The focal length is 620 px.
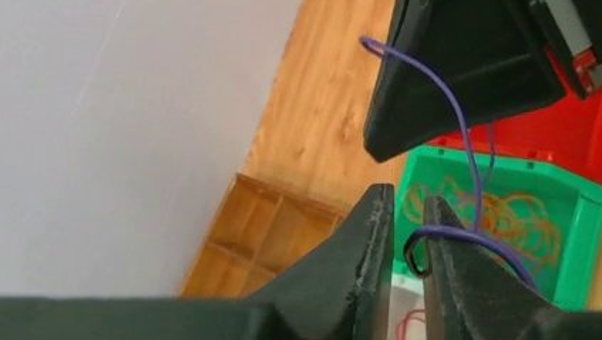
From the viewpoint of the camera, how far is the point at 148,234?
0.741 metres

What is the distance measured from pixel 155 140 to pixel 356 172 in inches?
9.08

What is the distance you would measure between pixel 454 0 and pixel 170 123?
58.8 cm

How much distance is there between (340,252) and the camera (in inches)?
3.98

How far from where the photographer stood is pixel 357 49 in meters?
0.777

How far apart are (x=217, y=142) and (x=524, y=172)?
1.359 ft

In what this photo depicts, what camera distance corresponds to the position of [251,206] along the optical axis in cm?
77.9

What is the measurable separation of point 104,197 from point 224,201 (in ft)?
0.441

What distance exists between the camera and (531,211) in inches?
21.56

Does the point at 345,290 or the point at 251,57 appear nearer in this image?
the point at 345,290

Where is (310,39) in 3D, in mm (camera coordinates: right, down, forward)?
(15, -178, 838)

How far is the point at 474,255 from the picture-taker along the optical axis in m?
0.098

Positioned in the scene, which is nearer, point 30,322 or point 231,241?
point 30,322

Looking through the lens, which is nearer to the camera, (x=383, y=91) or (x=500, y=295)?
(x=500, y=295)

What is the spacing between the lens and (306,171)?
0.761 meters

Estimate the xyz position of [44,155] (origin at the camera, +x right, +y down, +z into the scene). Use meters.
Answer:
(-0.245, -0.016, 0.650)

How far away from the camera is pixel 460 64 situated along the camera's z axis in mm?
209
